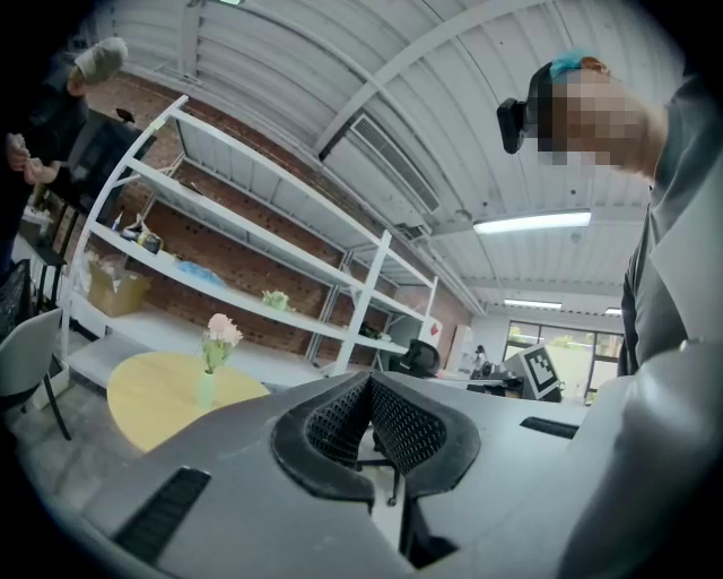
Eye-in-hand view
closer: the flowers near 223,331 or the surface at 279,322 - the flowers near 223,331
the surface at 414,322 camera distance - 2.1 metres
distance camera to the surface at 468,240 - 2.4 metres
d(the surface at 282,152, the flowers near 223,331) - 2.0 metres
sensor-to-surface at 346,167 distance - 1.6 metres
